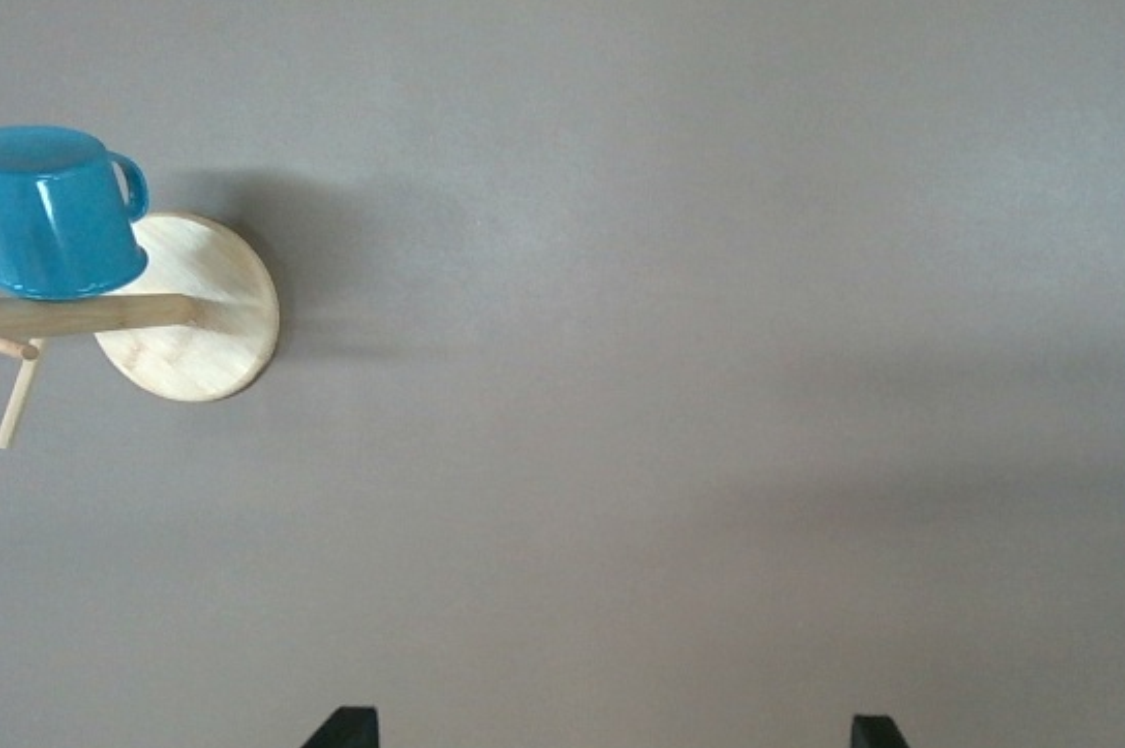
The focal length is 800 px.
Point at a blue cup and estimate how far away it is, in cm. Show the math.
Location: (69, 246)
Endpoints: (73, 131), (73, 298)
Span in the image = 298 - 131 = 167 px
True span: about 8.7 cm
Depth = focal length * true span / span in the image = 800 * 8.7 / 167 = 41.7 cm
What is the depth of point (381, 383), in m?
0.578
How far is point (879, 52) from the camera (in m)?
0.528
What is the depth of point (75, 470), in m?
0.594
